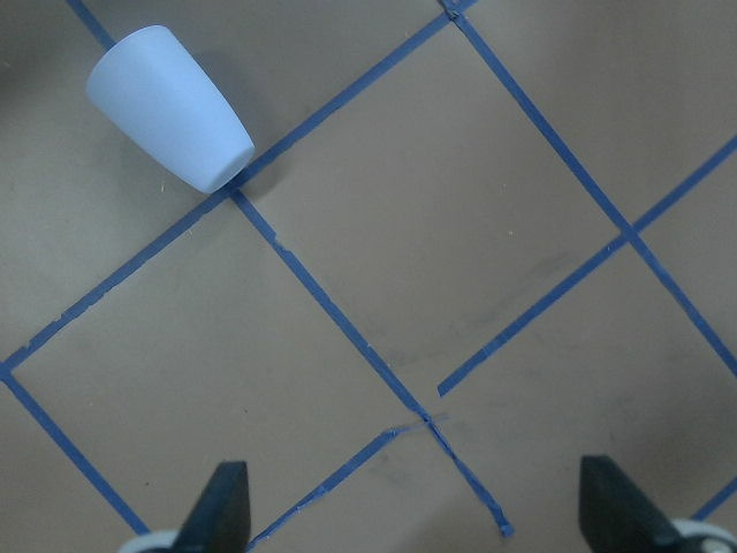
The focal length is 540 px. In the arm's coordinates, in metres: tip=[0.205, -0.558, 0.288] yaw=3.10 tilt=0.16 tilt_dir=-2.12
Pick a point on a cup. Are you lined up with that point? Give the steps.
Cup: at (150, 86)
Spot straight below the gripper: (362, 358)
Offset right in the picture ≈ -0.146 m
Offset up in the picture ≈ 0.201 m
Picture right, in the arm's axes = (cos(yaw), sin(yaw)) = (cos(3.10), sin(3.10)) = (-0.999, 0.042)
Picture up, in the arm's axes = (-sin(yaw), cos(yaw)) = (-0.042, -0.999)
Move = offset right · picture right + offset up · picture up = -0.146 · (-0.999, 0.042) + 0.201 · (-0.042, -0.999) = (0.137, -0.207) m
Goal = tip + move = (0.205, -0.558) + (0.137, -0.207) = (0.342, -0.765) m
Length of the move = √(0.137² + (-0.207)²) = 0.248 m
Lined up (within 0.02 m)? 0.248 ≥ 0.02, so no
